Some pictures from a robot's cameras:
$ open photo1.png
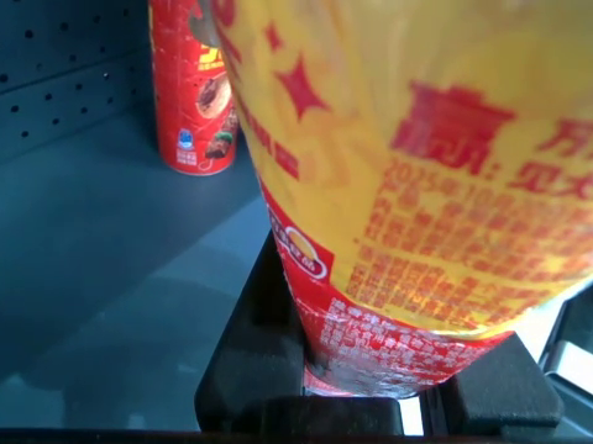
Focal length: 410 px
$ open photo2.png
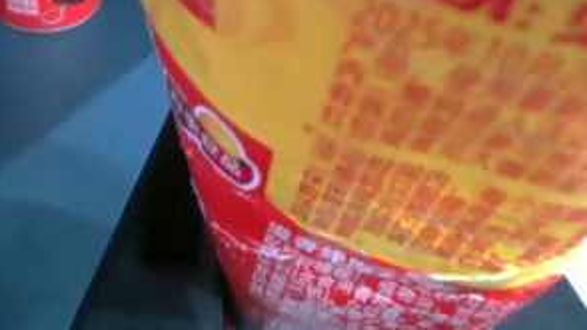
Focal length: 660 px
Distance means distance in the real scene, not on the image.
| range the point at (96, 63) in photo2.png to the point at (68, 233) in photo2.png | 9.1cm |
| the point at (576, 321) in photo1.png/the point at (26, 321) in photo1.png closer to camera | the point at (26, 321) in photo1.png |
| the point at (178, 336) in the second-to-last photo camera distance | 23.9cm |
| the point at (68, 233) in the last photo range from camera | 25.5cm |
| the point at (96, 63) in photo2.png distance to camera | 30.6cm |
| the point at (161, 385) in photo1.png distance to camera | 22.1cm |
